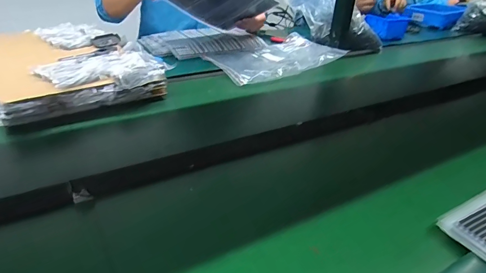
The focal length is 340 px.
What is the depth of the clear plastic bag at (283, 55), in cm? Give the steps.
Edges: (203, 58), (347, 51)
Physical size ≈ 39.7 cm
Apparent size = √((347 - 203)² + (58 - 51)²) = 144 px
Depth = focal length × physical size / apparent size = 340 × 39.7 / 144 = 93.7 cm
